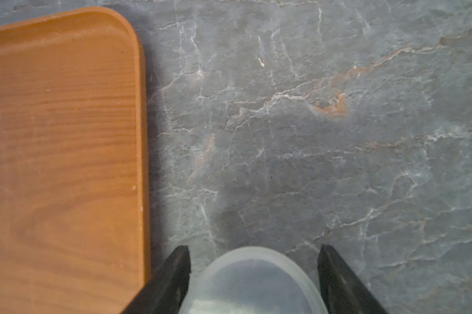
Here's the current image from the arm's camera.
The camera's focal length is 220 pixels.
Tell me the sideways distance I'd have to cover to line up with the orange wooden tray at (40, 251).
Left 4.7 inches.
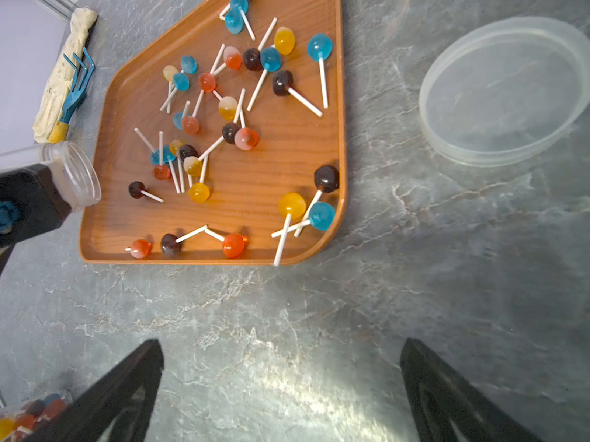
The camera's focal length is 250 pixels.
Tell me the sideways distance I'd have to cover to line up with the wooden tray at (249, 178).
Left 0.9 inches.
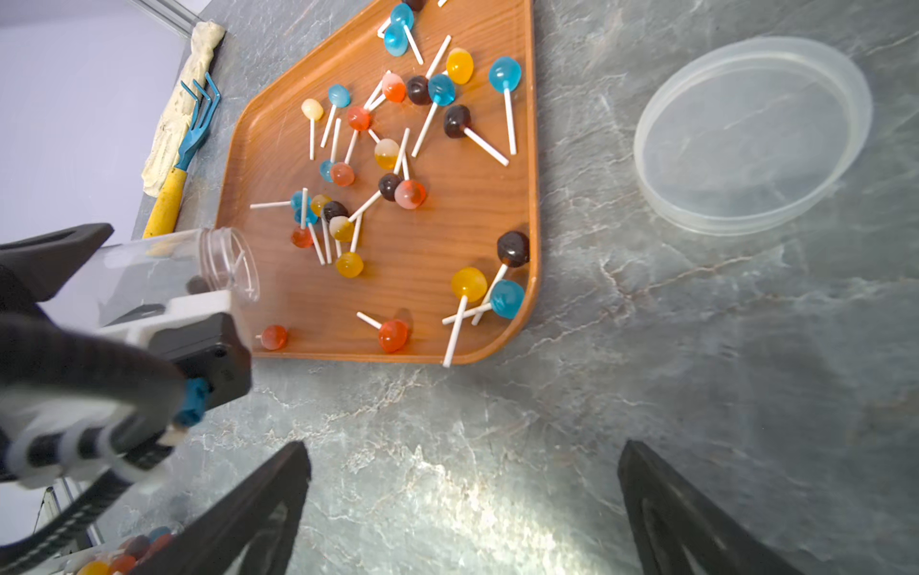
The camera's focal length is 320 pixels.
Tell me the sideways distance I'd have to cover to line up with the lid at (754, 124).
Right 3.7 inches.
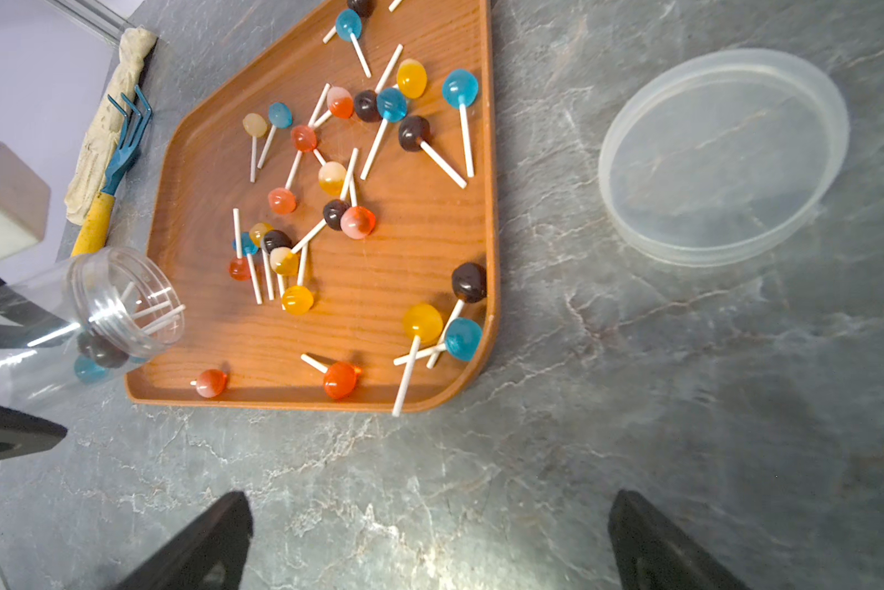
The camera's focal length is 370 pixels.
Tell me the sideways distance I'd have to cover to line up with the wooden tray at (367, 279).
Left 1.2 inches.
